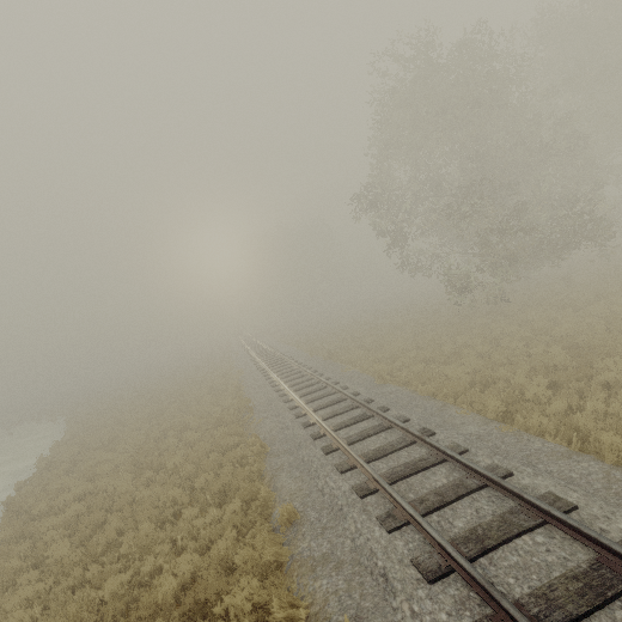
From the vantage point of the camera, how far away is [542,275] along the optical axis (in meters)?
30.9

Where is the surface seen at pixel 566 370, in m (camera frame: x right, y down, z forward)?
(7.73, 1.76, 12.34)

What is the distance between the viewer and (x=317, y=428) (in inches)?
481

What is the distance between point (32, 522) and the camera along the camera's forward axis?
40.4 feet

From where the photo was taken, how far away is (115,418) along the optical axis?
84.8 ft

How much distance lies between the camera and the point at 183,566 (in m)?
7.75

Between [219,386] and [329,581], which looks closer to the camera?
[329,581]

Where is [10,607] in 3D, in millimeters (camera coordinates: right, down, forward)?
(-6324, 6176, 8082)

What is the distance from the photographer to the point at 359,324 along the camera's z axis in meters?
34.6

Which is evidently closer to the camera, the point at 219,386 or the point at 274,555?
the point at 274,555

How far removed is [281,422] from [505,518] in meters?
9.04

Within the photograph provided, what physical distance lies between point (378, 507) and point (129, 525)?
7027mm

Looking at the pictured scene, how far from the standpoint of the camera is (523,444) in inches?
330

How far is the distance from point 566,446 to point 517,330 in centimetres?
1000

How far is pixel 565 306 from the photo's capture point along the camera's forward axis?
19.6 m

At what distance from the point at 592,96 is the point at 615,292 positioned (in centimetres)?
1444

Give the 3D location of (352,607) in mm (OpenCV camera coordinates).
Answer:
(538, 4051, 5610)

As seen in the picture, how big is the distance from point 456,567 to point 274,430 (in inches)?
351

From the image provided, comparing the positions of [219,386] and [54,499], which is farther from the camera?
[219,386]

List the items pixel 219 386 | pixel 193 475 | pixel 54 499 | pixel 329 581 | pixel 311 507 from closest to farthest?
pixel 329 581 < pixel 311 507 < pixel 193 475 < pixel 54 499 < pixel 219 386

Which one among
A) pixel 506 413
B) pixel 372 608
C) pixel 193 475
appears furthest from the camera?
pixel 193 475

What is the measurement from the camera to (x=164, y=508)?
10658 millimetres
